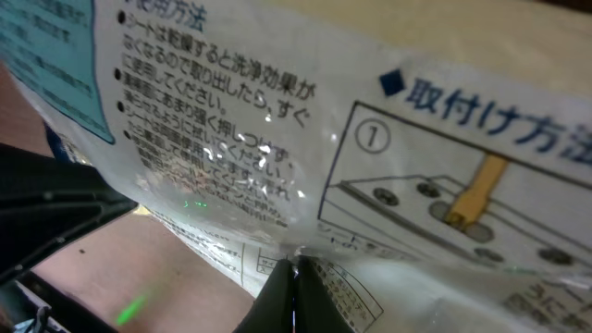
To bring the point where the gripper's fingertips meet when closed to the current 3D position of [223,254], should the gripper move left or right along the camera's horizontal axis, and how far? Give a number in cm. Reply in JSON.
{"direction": "left", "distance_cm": 2.6}

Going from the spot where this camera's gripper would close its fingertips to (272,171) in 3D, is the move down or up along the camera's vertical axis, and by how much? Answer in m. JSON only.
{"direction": "up", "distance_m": 0.033}

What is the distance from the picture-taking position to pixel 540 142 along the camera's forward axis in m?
0.051

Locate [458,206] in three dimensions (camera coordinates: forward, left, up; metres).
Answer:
(0.061, -0.034, -0.008)

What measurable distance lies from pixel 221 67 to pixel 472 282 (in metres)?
0.082

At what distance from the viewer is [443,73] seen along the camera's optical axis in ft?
0.173

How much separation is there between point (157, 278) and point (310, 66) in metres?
0.218

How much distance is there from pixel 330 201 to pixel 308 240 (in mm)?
19

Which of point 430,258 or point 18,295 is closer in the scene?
point 430,258

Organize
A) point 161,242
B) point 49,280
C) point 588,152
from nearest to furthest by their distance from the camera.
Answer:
1. point 588,152
2. point 161,242
3. point 49,280

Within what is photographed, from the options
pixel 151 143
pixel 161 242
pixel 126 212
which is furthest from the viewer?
pixel 161 242

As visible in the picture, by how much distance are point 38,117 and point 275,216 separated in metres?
0.184

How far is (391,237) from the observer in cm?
7.3

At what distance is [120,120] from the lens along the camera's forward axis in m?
0.090

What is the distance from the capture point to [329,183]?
2.76 inches

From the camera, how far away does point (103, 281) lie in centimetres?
29.7

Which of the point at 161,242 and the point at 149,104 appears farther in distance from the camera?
the point at 161,242

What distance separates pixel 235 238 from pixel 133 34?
0.224ft

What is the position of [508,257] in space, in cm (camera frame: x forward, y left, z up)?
(6.3, -4.6, -2.0)

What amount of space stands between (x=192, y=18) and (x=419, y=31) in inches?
1.88

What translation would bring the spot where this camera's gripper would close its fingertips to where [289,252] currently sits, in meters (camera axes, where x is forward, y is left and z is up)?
(0.002, 0.001, 0.007)

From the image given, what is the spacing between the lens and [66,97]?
0.096 metres

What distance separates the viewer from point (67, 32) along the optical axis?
82 millimetres

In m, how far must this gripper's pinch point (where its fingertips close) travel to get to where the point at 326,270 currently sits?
0.011

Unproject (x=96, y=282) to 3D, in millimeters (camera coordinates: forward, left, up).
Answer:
(311, 206, -123)

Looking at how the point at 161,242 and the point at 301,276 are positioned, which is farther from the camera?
the point at 161,242

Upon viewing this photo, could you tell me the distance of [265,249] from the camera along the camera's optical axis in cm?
10.1
